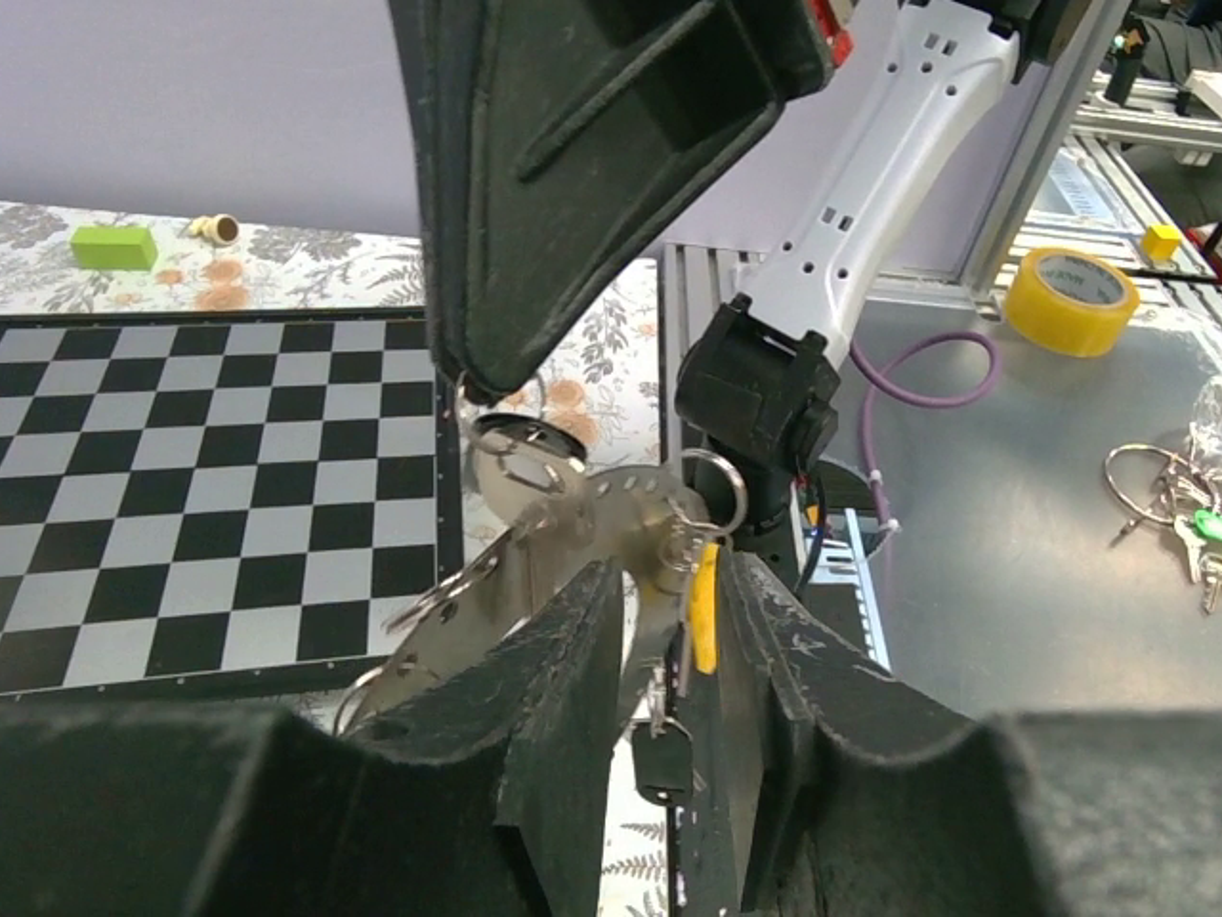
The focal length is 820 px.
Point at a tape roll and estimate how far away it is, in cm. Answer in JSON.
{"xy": [1074, 295], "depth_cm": 72.9}
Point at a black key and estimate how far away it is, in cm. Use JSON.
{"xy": [663, 759], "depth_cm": 42.9}
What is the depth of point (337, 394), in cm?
55.7
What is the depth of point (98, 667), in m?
0.407
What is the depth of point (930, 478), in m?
0.604
